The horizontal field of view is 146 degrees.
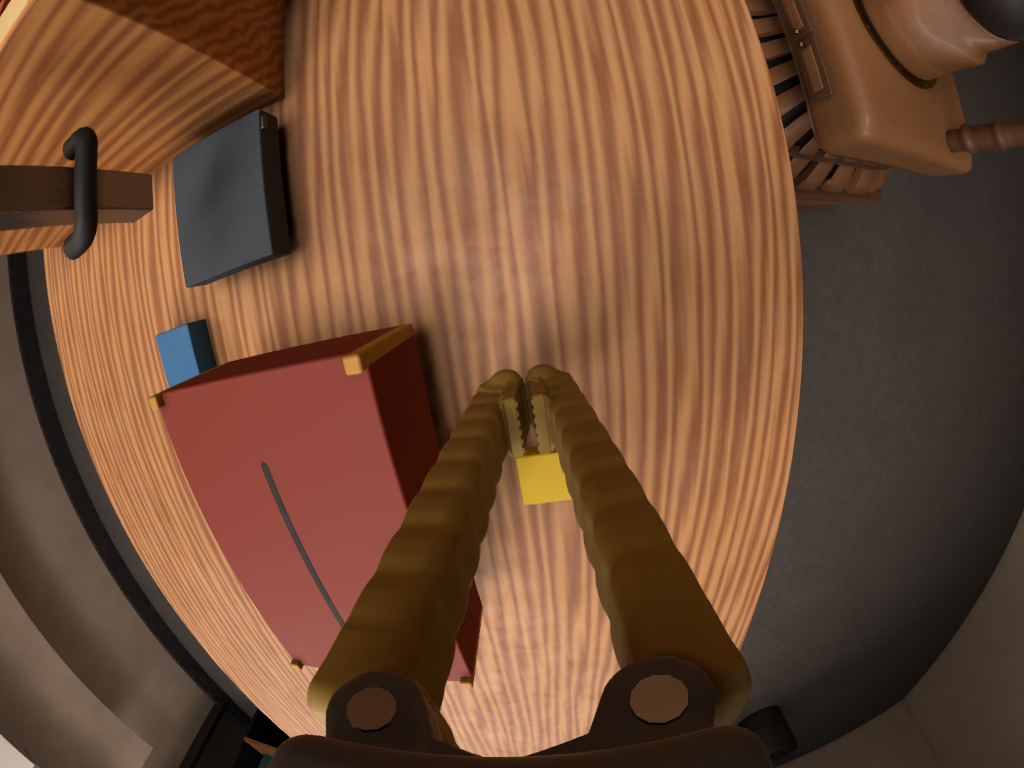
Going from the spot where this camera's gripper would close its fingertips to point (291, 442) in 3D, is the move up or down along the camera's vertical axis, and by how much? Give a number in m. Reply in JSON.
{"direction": "down", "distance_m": 0.023}

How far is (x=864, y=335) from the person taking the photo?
104.9 cm

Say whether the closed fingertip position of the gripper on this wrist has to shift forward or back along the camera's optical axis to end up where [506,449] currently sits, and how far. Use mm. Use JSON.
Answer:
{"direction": "back", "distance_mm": 36}

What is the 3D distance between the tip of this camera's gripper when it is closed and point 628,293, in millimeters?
140

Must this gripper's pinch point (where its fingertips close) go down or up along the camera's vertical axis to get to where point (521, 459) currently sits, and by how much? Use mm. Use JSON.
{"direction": "down", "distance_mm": 52}

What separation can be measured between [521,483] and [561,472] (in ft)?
0.118

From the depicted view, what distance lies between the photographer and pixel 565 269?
0.303 m

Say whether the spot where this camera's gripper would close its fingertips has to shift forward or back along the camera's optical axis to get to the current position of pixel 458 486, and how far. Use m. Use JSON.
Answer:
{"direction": "back", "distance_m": 0.107}

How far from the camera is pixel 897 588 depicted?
4.809ft

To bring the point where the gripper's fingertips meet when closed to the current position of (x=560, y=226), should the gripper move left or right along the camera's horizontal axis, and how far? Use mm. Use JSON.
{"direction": "right", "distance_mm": 28}

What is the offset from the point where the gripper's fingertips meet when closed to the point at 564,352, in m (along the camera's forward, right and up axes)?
(0.090, 0.033, 0.037)

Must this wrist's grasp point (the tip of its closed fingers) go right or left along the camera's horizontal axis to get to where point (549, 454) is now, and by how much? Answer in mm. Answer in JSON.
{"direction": "right", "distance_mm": 22}

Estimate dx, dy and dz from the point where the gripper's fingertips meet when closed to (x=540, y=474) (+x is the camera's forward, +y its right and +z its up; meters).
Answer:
(0.104, 0.015, -0.066)

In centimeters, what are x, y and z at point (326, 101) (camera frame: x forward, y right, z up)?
(26.2, -16.1, 24.6)

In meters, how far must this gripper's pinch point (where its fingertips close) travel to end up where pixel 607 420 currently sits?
0.131

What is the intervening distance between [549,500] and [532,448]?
0.050 metres

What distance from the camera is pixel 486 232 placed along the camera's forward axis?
29.7cm

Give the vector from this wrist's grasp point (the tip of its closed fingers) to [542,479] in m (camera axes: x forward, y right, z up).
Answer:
(0.105, 0.017, -0.071)

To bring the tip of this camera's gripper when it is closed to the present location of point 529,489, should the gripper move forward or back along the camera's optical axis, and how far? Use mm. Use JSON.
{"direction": "forward", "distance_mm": 108}

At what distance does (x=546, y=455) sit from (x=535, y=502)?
48 millimetres
